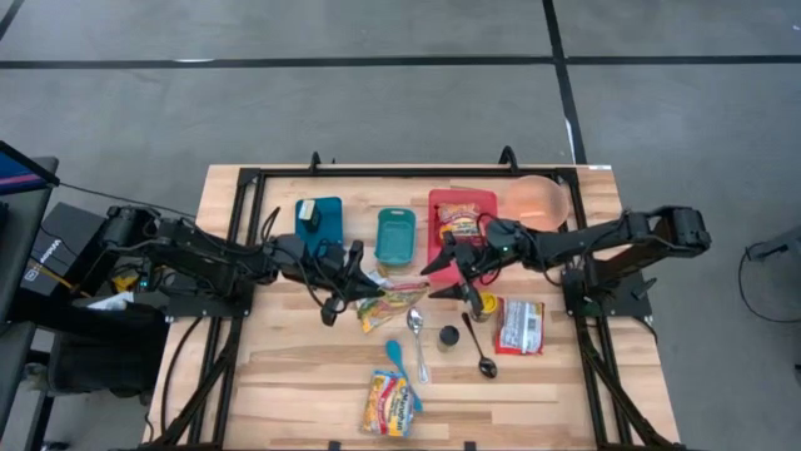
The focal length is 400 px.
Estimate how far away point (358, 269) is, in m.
0.781
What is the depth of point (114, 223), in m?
0.682
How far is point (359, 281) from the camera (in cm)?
78.5
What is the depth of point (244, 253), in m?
0.767
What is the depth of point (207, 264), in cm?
87.0
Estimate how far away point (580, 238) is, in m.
0.748
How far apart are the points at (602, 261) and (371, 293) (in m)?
0.522
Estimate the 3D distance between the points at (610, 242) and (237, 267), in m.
0.699
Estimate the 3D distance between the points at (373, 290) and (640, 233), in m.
0.482
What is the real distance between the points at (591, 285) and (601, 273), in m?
0.034
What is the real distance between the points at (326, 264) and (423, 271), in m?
0.232
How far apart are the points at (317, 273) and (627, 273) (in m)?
0.642
